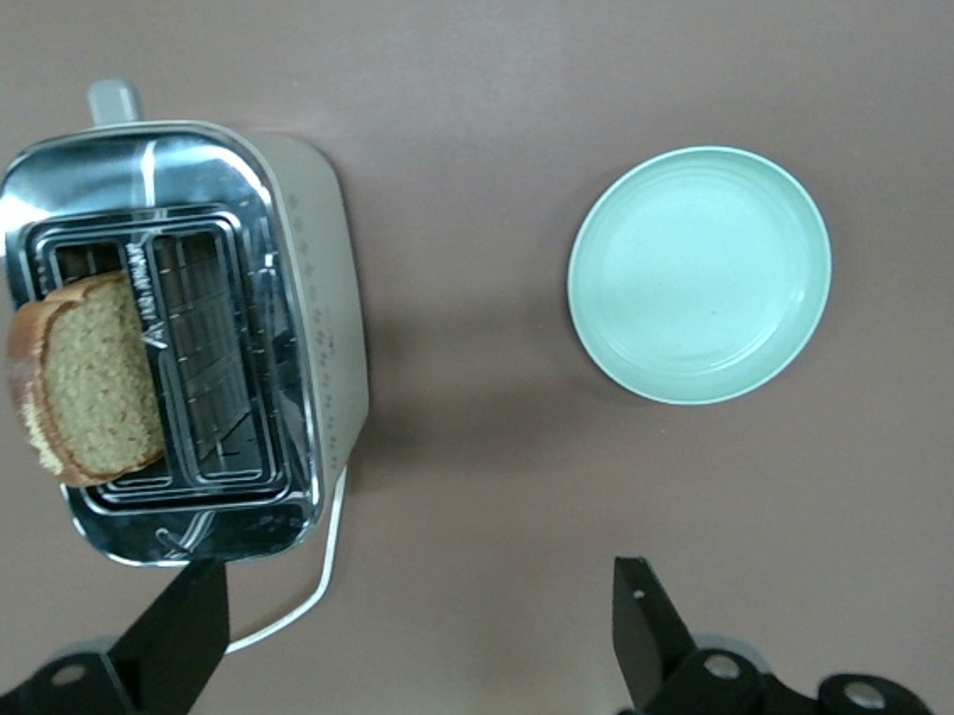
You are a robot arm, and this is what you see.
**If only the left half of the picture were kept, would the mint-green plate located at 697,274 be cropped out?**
yes

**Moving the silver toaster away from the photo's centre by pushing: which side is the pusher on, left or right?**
right

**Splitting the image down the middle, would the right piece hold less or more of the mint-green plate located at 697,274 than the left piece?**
more

